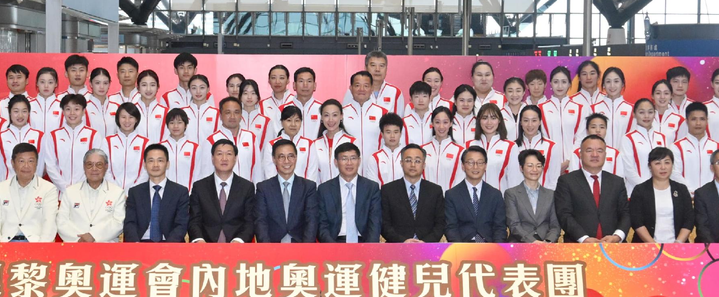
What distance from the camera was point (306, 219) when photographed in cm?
692

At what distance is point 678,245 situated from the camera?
5.97 m

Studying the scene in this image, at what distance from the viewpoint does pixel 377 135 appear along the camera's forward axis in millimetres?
8470

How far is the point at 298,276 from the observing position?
5.73m

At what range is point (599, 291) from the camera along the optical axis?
5866 millimetres

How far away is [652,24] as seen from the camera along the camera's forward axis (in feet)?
120

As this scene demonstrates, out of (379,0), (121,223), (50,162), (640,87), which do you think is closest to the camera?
(121,223)

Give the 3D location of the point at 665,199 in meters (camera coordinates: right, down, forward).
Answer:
(2.19, 0.36, 6.98)

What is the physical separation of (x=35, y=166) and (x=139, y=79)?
2.07 metres

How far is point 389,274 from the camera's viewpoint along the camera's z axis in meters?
5.78

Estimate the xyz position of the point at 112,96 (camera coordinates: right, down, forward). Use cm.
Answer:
(-233, -49, 882)

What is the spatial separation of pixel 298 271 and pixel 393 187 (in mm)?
1473

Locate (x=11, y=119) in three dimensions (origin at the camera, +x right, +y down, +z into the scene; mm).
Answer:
(-2894, -239, 7728)

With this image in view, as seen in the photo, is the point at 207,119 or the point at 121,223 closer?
the point at 121,223

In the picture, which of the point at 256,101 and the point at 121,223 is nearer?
the point at 121,223

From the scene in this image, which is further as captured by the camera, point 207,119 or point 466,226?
point 207,119

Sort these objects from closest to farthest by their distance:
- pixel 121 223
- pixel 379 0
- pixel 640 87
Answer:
pixel 121 223
pixel 640 87
pixel 379 0

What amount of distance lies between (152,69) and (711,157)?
487cm

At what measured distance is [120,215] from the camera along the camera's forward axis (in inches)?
259

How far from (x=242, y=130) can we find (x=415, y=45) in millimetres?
34933

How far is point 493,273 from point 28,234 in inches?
124

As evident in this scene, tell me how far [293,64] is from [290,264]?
13.9 ft

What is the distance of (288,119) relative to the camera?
7.39 meters
